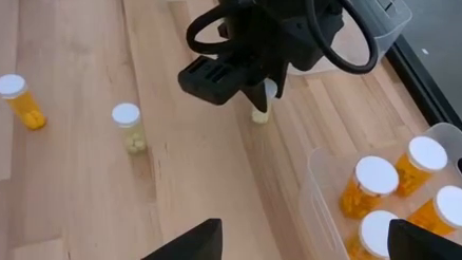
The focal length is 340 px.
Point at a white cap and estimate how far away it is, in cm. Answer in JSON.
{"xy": [377, 175], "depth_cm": 34.4}
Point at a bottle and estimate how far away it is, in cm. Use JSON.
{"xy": [11, 82], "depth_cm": 33.9}
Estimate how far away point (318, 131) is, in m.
0.458
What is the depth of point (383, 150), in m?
0.462
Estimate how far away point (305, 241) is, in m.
0.378
